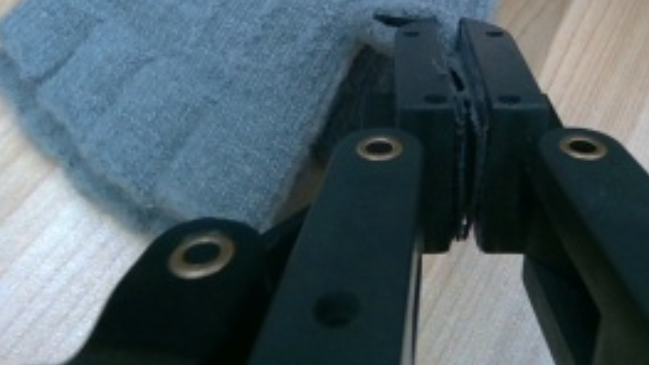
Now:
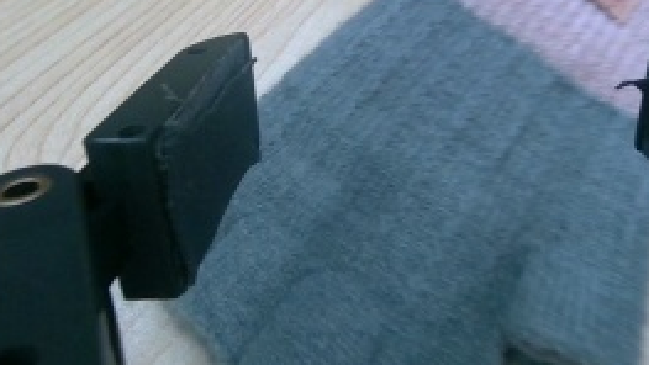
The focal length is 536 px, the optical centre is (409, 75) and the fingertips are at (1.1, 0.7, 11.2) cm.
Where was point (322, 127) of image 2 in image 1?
out of view
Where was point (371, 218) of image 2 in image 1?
[200, 6]
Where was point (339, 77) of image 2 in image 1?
out of view
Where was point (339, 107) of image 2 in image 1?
out of view
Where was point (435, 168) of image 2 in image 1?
out of view
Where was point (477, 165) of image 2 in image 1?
out of view
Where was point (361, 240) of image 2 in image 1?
[191, 27]
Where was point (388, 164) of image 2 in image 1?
out of view
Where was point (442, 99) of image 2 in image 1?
out of view
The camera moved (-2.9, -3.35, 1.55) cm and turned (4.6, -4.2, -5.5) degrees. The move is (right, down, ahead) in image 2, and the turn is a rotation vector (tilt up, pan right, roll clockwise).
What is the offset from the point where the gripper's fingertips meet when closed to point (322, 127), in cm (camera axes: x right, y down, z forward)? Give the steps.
Same point in image 1: out of view, so can't triangulate
Estimated depth ≈ 14.8 cm
Right of the camera = (x − centre x) × depth ÷ focal length = (322 − 409) × 14.8 ÷ 536 = -2.4 cm
Down from the camera = (y − centre y) × depth ÷ focal length = (127 − 75) × 14.8 ÷ 536 = 1.4 cm
Offset = (right, down, depth) − fingertips = (-2.4, 1.4, 14.8) − (1.1, 0.7, 11.2) = (-3.5, 0.7, 3.6) cm
Is that point where the fingertips would close? no
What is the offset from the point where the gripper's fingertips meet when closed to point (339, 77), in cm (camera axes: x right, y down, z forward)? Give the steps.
Same point in image 1: out of view, so can't triangulate
Estimated depth ≈ 15.8 cm
Right of the camera = (x − centre x) × depth ÷ focal length = (339 − 409) × 15.8 ÷ 536 = -2.1 cm
Down from the camera = (y − centre y) × depth ÷ focal length = (77 − 75) × 15.8 ÷ 536 = 0.1 cm
Offset = (right, down, depth) − fingertips = (-2.1, 0.1, 15.8) − (1.1, 0.7, 11.2) = (-3.2, -0.6, 4.6) cm
Is that point where the fingertips would close? no
